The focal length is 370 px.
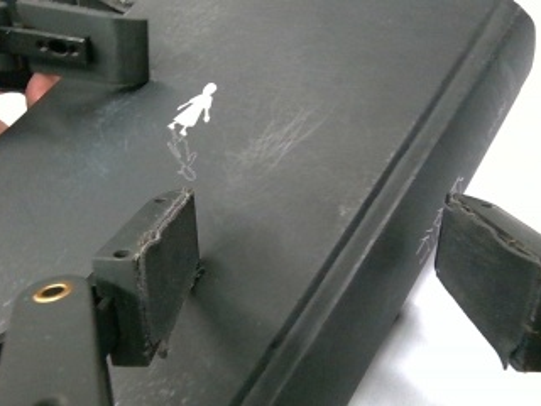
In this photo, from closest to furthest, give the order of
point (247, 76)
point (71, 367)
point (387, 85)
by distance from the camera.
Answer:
point (71, 367)
point (387, 85)
point (247, 76)

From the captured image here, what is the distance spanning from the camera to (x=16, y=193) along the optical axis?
0.468 ft

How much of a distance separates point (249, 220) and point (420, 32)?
83 mm

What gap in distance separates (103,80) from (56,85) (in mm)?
45

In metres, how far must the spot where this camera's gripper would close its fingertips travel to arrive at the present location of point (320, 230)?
0.020

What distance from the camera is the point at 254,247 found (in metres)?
0.095

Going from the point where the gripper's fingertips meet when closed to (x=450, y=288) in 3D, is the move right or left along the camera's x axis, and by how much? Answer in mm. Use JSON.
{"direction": "right", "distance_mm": 30}

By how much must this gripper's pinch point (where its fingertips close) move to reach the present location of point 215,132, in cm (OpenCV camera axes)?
(-3.4, -3.2, 2.5)

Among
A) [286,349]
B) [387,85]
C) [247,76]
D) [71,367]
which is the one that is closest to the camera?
[71,367]

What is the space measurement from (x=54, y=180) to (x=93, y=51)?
0.164 ft

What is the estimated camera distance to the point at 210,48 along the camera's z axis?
156 mm

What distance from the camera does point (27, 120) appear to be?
167mm

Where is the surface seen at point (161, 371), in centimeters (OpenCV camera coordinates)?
(-2.6, 4.0, 8.8)

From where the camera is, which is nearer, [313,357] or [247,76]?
[313,357]

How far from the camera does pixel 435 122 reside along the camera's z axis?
0.319 feet

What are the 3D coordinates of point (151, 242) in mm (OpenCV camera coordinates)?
(-23, 8, 71)

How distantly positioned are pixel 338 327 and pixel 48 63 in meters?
0.141

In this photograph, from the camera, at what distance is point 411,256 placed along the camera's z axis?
97mm

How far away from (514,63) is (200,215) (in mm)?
119

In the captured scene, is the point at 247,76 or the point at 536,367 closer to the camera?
the point at 536,367

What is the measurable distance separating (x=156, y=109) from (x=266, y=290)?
0.096 metres

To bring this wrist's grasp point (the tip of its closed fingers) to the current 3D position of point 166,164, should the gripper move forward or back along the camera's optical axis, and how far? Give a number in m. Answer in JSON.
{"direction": "forward", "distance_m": 0.025}

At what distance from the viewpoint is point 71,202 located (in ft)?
0.423

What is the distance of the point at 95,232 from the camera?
0.116 m

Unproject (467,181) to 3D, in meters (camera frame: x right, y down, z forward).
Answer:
(0.062, -0.007, 0.112)

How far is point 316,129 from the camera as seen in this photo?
0.122 meters

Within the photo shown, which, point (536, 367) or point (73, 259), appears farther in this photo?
point (73, 259)
